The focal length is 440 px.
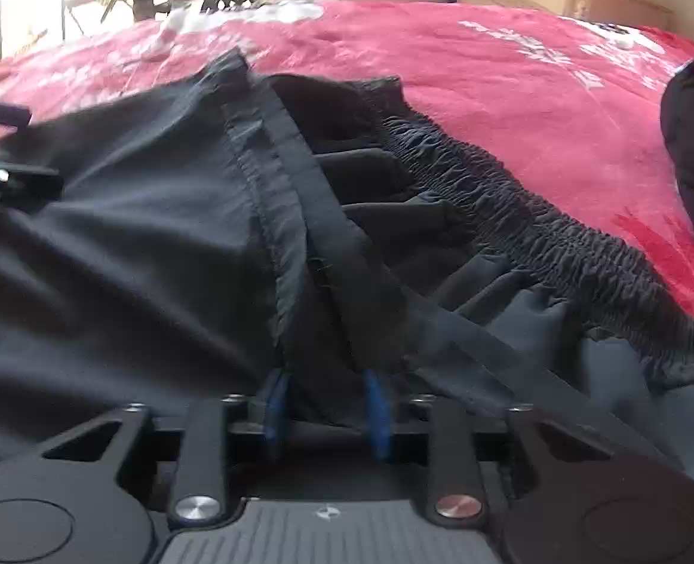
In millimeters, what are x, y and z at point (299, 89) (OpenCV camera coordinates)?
(-29, -120, 260)

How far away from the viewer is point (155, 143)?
0.764ft

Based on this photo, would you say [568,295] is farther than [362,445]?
Yes

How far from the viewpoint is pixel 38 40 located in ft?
5.636

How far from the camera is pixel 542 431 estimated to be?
0.259 ft

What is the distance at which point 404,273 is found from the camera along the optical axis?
18.7 cm

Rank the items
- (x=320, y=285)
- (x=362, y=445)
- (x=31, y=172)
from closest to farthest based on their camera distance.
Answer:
(x=362, y=445), (x=320, y=285), (x=31, y=172)

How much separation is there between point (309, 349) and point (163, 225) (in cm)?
9.0

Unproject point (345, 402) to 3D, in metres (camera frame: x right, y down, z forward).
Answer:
(0.000, 0.037, 0.136)

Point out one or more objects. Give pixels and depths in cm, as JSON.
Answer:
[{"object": "waistband", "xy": [541, 220], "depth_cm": 20.6}, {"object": "shorts", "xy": [123, 269], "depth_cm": 16.8}]

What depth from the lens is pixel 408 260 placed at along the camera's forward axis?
0.191 m

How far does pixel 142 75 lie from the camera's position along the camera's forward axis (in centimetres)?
31.8

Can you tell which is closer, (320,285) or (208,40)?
(320,285)

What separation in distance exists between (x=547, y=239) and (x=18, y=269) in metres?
0.243

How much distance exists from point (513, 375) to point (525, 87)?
0.307 meters

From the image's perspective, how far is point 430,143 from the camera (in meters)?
0.239

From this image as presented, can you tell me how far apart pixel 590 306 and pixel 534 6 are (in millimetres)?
1046

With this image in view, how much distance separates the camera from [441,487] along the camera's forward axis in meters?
0.062
